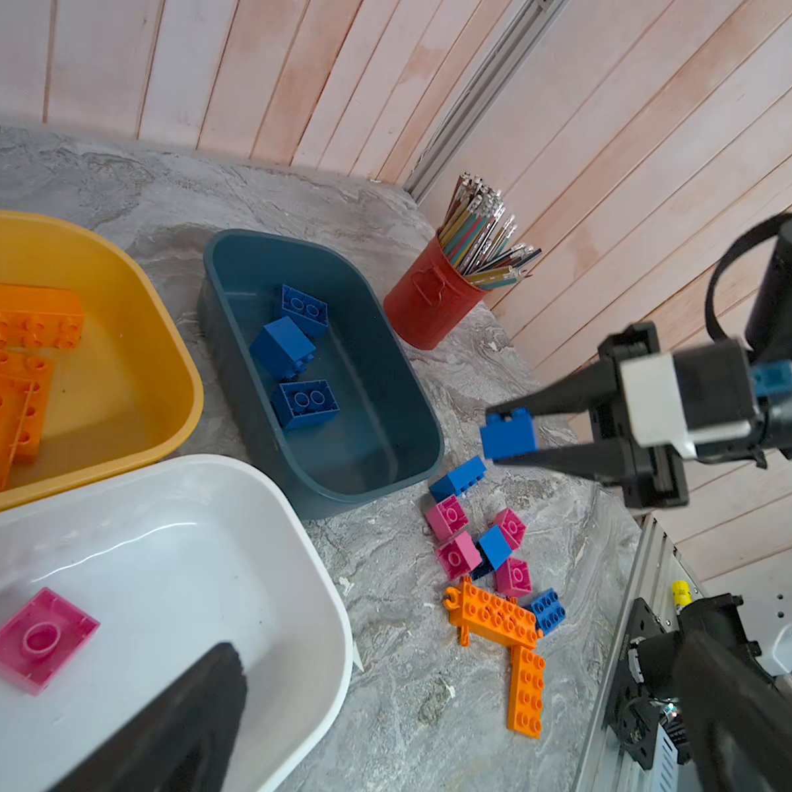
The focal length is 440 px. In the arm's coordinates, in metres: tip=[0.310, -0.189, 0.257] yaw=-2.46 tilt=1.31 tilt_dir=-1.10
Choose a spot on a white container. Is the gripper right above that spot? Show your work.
White container: pixel (175, 548)
Going straight down, the gripper lands at: (167, 788)
Offset right in the image ≈ -0.042 m
Offset up in the image ≈ 0.110 m
Image right, in the arm's axes = (cos(yaw), sin(yaw)) = (cos(-2.46), sin(-2.46)) = (-0.777, -0.630)
Image up, in the arm's axes = (-sin(yaw), cos(yaw)) = (0.630, -0.777)
Move = offset right × image right + offset up × image up = -0.042 × (-0.777, -0.630) + 0.110 × (0.630, -0.777) = (0.102, -0.059) m
Goal = tip + move = (0.310, -0.189) + (0.102, -0.059) = (0.412, -0.248) m
Length of the move = √(0.102² + (-0.059)²) = 0.118 m
Lined up (within 0.02 m)? 0.118 ≥ 0.02, so no
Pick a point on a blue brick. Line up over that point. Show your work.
Blue brick: pixel (509, 438)
Going straight down, the gripper lands at: (167, 788)
Offset right in the image ≈ 0.086 m
Offset up in the image ≈ 0.141 m
Image right, in the arm's axes = (cos(yaw), sin(yaw)) = (cos(-2.46), sin(-2.46)) = (-0.777, -0.630)
Image up, in the arm's axes = (-sin(yaw), cos(yaw)) = (0.630, -0.777)
Move = offset right × image right + offset up × image up = 0.086 × (-0.777, -0.630) + 0.141 × (0.630, -0.777) = (0.022, -0.164) m
Goal = tip + move = (0.310, -0.189) + (0.022, -0.164) = (0.332, -0.353) m
Length of the move = √(0.022² + (-0.164)²) = 0.165 m
Lined up to begin with (within 0.02 m)? 0.165 ≥ 0.02, so no
